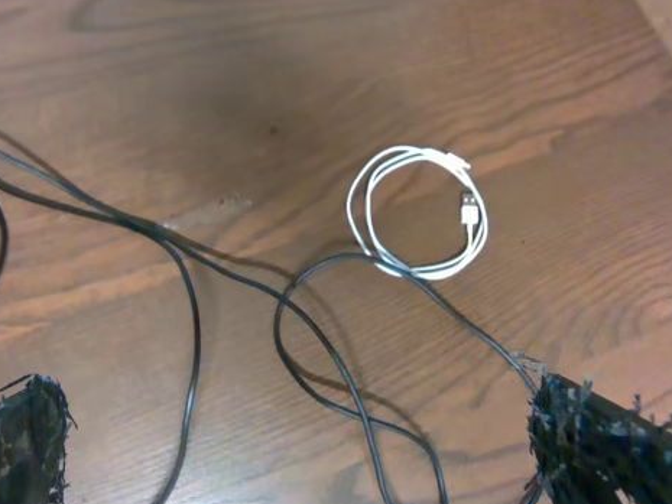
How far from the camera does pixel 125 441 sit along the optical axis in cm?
32.9

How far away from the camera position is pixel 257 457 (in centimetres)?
34.5

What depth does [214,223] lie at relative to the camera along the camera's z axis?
0.380 metres

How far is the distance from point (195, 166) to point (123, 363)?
0.169m

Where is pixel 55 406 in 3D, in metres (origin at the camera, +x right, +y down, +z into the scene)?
(-0.053, 0.030, 0.084)

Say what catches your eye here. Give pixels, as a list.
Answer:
- black cables (166,233)
- small coiled white cable (354,211)

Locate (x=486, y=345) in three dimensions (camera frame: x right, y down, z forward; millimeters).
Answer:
(122, 77, 400)

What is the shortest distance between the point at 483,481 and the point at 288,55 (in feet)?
1.301

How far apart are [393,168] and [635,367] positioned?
264 millimetres

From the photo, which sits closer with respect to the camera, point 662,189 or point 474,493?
point 474,493

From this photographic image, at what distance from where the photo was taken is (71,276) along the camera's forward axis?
1.142 feet

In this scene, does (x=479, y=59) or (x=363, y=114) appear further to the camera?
(x=479, y=59)

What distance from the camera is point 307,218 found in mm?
396

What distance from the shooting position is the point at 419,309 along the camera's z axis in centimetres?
39.6

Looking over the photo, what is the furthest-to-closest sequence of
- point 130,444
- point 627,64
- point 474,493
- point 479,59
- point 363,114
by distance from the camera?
point 627,64
point 479,59
point 363,114
point 474,493
point 130,444

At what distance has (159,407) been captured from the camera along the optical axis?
1.111ft

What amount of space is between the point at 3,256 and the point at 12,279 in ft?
0.066

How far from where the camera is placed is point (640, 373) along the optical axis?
0.419m
